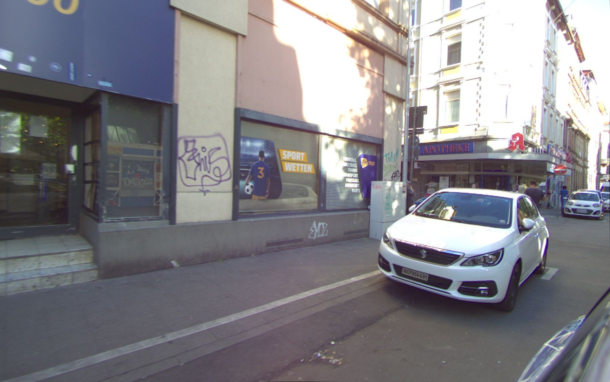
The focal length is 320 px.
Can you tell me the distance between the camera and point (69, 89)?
5072 millimetres

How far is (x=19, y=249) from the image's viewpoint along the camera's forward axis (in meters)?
4.06

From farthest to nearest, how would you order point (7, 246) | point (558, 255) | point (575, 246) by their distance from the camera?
point (575, 246)
point (558, 255)
point (7, 246)

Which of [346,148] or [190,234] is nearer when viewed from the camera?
[190,234]

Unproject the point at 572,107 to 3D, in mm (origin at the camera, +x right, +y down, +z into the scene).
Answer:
(26701, -7567, 31007)

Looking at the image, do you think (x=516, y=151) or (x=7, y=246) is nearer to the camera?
(x=7, y=246)

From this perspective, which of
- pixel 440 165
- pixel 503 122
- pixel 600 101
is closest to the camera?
pixel 503 122

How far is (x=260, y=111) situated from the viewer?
5.92 metres

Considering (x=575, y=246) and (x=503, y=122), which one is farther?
(x=503, y=122)

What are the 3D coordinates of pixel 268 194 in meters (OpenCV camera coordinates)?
(-0.64, 0.13, 6.23)

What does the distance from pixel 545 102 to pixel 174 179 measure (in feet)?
91.2

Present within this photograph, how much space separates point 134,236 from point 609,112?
269ft

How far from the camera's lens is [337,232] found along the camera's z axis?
7.49 metres

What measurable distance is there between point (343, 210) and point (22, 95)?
6318 mm

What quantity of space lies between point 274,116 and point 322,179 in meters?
1.89

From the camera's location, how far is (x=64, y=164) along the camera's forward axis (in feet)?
16.7

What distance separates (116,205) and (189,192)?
1.04 meters

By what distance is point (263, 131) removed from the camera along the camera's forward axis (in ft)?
20.2

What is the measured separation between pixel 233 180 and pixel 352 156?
352cm

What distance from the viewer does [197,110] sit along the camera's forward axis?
5.15 metres

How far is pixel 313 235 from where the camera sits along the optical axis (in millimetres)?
6908

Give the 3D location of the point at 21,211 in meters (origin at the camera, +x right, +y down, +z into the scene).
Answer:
(-7.20, 0.60, 8.12)

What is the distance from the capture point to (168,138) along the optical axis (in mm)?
4831
